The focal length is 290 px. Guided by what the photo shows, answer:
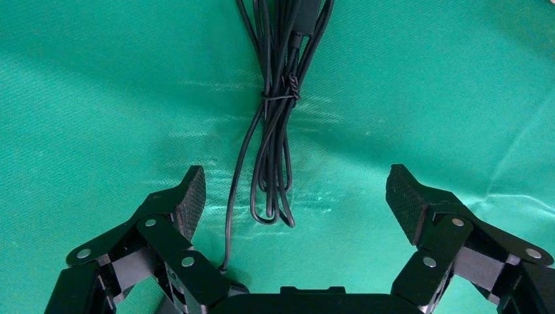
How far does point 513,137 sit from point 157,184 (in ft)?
0.833

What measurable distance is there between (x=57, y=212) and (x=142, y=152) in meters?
0.058

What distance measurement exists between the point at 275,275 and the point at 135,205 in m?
0.108

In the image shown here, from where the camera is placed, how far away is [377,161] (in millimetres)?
194

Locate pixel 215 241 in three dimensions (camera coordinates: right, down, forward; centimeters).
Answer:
(-4.2, 5.3, 18.7)

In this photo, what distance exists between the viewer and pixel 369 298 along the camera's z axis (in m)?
0.067

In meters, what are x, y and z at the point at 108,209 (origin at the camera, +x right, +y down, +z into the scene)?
(-0.098, 0.029, 0.163)

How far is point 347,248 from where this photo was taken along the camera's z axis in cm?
21.4

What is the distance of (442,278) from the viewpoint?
0.074 meters

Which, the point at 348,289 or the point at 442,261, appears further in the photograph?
the point at 348,289

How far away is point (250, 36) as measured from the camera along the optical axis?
0.148 meters

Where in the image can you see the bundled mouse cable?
(275, 144)

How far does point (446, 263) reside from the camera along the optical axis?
7.9 centimetres

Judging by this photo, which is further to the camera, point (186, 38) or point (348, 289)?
point (348, 289)

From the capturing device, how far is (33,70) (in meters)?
0.133

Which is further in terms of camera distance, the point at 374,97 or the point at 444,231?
the point at 374,97

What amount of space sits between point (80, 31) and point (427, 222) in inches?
6.87

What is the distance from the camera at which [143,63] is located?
0.467 ft
